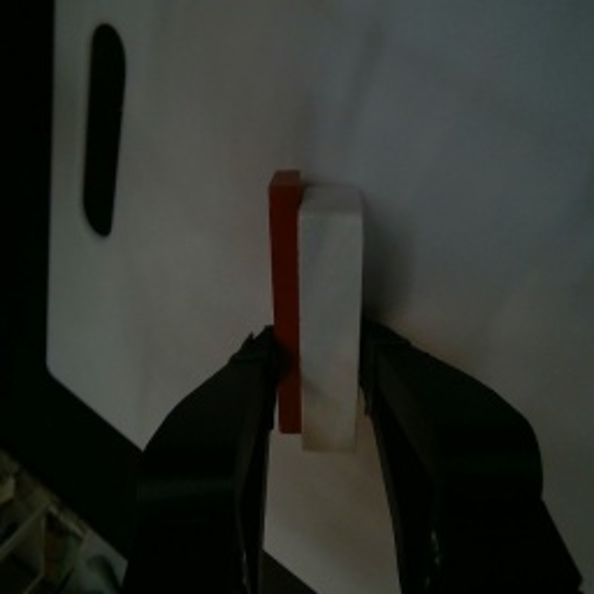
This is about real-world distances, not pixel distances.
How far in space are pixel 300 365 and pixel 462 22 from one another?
0.326ft

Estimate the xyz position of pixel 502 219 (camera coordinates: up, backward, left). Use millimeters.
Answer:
(20, -126, -71)

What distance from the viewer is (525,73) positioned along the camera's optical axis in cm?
11.3

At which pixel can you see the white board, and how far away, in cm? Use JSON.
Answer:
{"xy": [465, 233], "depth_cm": 13.1}

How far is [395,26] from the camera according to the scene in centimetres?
12.3

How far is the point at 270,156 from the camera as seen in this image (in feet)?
0.494

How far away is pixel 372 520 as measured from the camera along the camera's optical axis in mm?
178

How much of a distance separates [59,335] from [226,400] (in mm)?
200

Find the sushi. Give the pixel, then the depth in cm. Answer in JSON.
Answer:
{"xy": [316, 314], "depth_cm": 12.0}

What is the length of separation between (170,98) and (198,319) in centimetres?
7.9

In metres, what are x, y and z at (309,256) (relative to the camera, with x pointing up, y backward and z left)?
(0.009, -0.115, -0.003)

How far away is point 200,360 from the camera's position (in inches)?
7.61

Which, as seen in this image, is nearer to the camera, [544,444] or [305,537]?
[544,444]

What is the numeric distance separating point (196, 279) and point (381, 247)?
0.301 ft

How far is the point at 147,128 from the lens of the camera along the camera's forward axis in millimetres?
169

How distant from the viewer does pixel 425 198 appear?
0.133 m

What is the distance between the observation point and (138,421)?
22.6 cm

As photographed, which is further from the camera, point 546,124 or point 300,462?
point 300,462

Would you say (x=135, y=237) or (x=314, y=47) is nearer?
(x=314, y=47)
